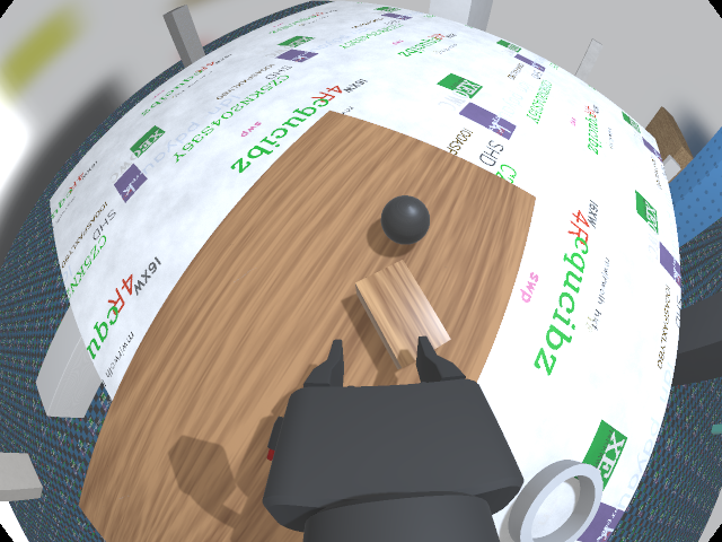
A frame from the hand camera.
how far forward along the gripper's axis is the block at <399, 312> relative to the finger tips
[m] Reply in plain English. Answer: Measured along the approach axis, the fingertips are short of the block at <399, 312> by 0.030 metres.
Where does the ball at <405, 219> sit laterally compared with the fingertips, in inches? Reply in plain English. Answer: The sideways correction needed to align the end effector with the ball at <405, 219> is 0.9 inches right.
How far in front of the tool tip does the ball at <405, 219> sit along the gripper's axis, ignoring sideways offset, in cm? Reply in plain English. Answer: The ball at <405, 219> lies ahead of the gripper tips, along the gripper axis, by 6.8 centimetres.
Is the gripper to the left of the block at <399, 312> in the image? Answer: yes
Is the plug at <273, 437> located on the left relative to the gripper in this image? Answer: yes
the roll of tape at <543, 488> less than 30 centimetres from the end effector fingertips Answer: yes
